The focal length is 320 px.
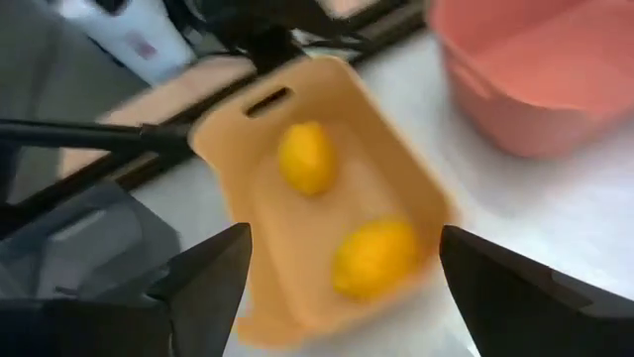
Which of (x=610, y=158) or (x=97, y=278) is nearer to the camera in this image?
(x=610, y=158)

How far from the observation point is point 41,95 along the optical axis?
99.17 inches

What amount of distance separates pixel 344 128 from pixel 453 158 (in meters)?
0.102

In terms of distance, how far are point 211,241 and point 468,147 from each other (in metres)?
0.244

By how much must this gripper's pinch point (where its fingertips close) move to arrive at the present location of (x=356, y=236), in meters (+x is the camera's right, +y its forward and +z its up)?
(0.016, 0.110, -0.020)

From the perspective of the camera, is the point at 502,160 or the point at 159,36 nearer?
the point at 502,160

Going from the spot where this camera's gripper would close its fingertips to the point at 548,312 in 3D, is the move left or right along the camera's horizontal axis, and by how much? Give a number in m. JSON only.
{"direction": "right", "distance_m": 0.035}

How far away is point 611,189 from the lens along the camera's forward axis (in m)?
0.218

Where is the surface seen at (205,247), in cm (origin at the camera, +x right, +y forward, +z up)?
(-2.9, 8.3, -1.7)

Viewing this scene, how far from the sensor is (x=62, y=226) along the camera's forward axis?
0.293 m

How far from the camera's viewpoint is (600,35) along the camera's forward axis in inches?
10.93

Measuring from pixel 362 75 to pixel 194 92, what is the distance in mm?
238

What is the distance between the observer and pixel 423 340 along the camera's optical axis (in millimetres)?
211

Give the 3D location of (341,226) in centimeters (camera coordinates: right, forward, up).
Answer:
(2.0, 27.0, -3.9)

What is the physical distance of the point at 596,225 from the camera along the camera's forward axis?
8.29 inches

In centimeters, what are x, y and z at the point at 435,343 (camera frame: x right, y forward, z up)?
(7.7, 20.8, -10.7)

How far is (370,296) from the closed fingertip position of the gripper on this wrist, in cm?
11.2

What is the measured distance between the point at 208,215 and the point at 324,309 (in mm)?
159

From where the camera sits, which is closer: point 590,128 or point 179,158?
point 590,128

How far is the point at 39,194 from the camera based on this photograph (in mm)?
404

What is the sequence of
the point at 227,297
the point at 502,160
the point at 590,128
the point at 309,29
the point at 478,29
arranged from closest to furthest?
the point at 227,297
the point at 309,29
the point at 590,128
the point at 502,160
the point at 478,29

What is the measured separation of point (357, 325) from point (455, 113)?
0.662 ft

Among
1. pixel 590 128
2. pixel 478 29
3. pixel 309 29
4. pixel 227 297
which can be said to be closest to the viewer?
pixel 227 297

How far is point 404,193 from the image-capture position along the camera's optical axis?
0.241m

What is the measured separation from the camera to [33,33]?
10.880 feet

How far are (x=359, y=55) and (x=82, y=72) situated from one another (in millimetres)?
2901

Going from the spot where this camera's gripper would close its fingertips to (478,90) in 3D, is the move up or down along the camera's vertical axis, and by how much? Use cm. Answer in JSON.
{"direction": "up", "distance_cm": 8.4}
